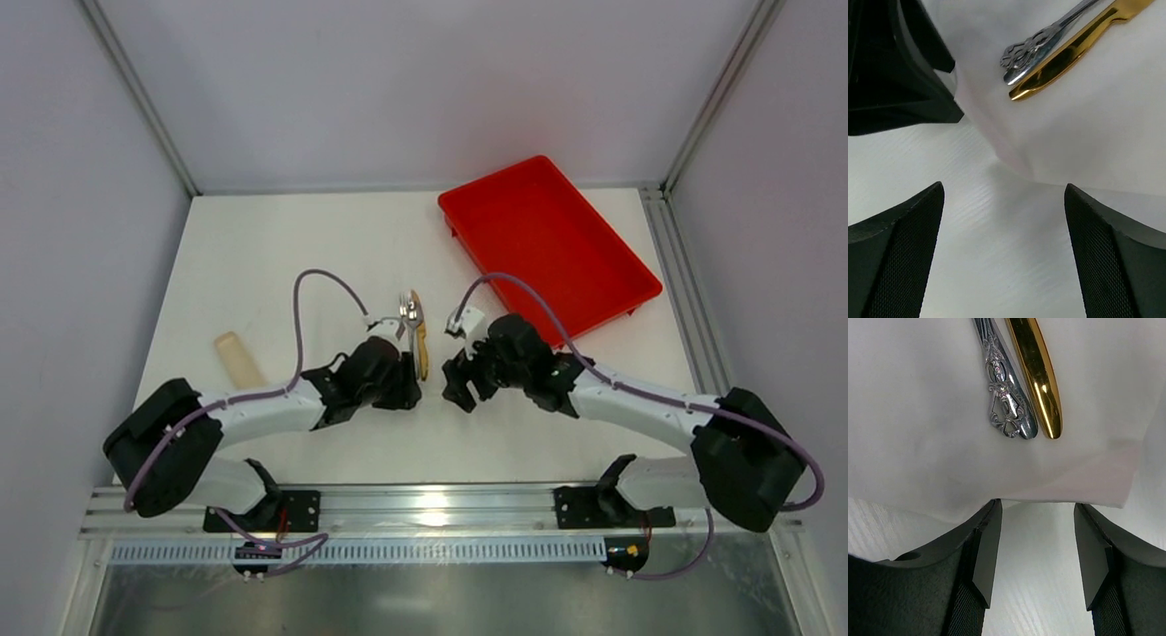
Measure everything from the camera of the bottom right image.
[request] From the wrist camera, does the paper napkin at 910,417 show up left or right of the gripper?
[reply] left
[request] How far in the gripper's pointing direction does the paper napkin at 910,417 lie beyond the fingertips (centimeters)? Just the number.
[reply] 2.9
